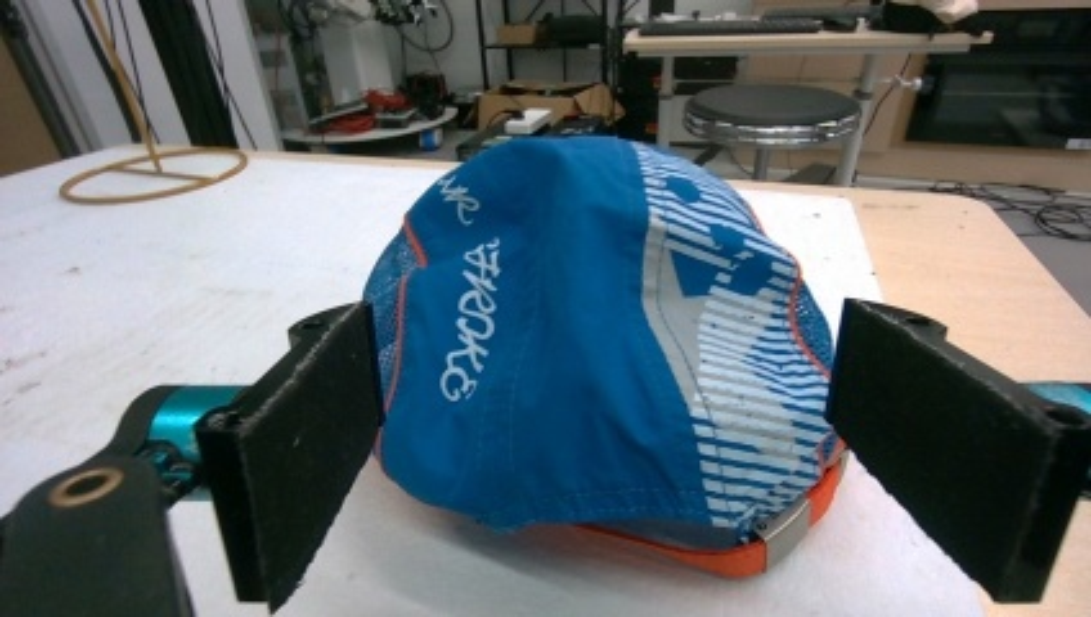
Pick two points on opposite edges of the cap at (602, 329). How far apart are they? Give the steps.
Physical span ≈ 11.3 cm
Edge pixels: (602, 137), (602, 525)
Apparent span = 525 - 137 = 388 px
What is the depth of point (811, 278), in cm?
31.6
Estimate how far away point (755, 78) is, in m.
2.230
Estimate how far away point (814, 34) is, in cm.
132.6
